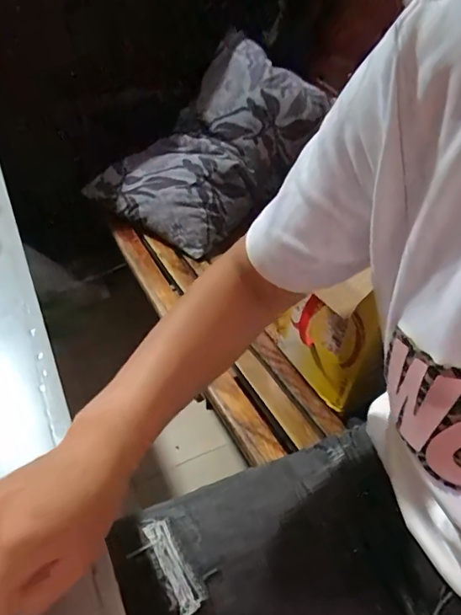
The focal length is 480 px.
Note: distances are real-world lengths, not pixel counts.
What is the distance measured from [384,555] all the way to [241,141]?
0.91 meters

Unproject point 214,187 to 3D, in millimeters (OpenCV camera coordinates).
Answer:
(-36, -261, 1045)

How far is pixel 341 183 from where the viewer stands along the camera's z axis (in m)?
0.29

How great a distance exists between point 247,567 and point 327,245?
0.925ft

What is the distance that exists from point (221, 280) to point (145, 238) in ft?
2.22

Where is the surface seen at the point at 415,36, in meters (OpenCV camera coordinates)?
(0.091, -0.133, 0.237)

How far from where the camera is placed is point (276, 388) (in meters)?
0.71

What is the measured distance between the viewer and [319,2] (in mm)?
1138

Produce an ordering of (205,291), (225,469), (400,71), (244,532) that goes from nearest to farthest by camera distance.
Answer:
1. (400,71)
2. (205,291)
3. (244,532)
4. (225,469)

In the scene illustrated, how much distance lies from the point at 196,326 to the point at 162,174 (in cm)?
76.2

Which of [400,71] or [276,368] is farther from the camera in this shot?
[276,368]

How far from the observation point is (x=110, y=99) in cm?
91.4

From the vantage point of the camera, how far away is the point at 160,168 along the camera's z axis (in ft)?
3.49

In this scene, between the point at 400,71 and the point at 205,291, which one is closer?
the point at 400,71

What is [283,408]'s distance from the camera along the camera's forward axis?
697mm

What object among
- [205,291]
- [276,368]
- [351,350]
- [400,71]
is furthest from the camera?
[276,368]

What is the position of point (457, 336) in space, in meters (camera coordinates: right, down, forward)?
(0.116, 0.015, 0.245)

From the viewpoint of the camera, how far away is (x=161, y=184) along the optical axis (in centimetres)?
104.1

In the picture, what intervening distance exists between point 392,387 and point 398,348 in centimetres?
3.0

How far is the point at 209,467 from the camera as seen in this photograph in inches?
39.34

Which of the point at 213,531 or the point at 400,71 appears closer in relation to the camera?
the point at 400,71

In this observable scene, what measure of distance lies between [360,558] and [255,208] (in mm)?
826

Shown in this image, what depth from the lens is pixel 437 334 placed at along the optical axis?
0.25 metres
